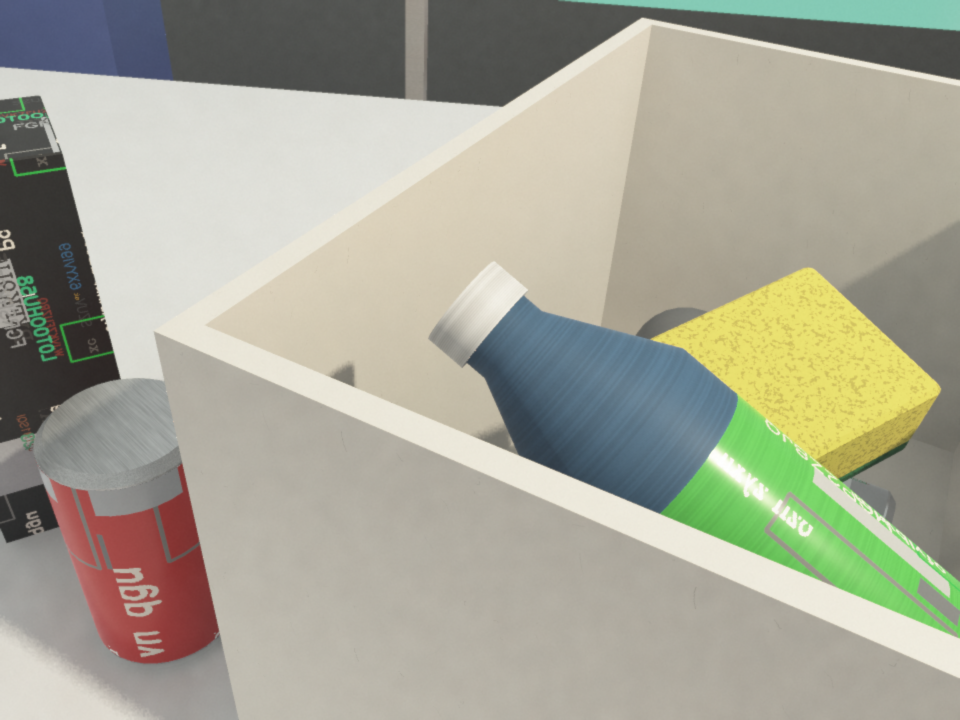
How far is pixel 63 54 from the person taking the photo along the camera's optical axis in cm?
222.7

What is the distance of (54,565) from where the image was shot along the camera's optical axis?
0.434 m

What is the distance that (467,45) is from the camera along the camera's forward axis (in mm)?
3780

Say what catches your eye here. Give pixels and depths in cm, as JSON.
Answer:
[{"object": "can", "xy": [129, 519], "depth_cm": 33.1}]

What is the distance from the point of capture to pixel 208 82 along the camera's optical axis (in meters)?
3.249

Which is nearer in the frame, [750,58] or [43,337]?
[43,337]

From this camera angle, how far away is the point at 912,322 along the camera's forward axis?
0.505m

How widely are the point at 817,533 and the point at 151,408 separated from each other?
26.0 cm

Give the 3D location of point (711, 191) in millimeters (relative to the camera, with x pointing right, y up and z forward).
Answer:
(143, 104, 524)

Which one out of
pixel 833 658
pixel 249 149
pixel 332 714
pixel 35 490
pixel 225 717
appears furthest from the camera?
pixel 249 149

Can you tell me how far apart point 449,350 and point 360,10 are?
4275 millimetres

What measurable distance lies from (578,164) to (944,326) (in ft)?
0.781

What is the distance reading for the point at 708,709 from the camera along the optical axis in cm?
19.7

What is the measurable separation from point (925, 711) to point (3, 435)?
399 mm

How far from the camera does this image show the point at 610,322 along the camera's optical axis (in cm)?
61.2

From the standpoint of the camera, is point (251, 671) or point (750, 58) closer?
point (251, 671)

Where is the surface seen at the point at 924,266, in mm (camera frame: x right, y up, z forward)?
(254, 53, 485)

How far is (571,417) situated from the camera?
0.225m
